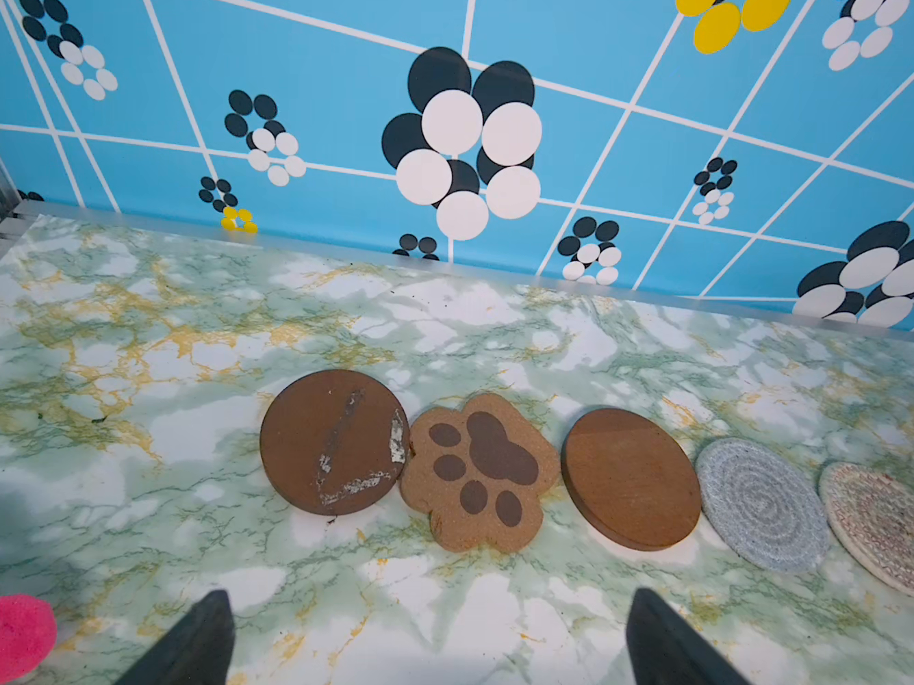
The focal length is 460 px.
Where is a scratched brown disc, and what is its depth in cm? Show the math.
Location: (333, 442)
Endpoints: (261, 430), (406, 454)
Span in pixels = √((406 - 261)² + (454 - 430)²) = 147 px
Physical span ≈ 11.1 cm
Distance = focal length · physical span / span in pixels = 460 · 11.1 / 147 = 34.7 cm
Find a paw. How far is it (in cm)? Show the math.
Location: (483, 465)
Endpoints: (464, 550), (496, 396)
Span in pixels = √((496 - 464)² + (550 - 396)²) = 157 px
Physical span ≈ 12.6 cm
Distance = focal length · physical span / span in pixels = 460 · 12.6 / 157 = 36.9 cm
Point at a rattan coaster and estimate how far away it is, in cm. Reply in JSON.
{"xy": [889, 530], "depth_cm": 37.5}
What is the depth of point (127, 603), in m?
0.281
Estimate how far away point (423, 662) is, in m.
0.282
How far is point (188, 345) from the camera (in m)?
0.397
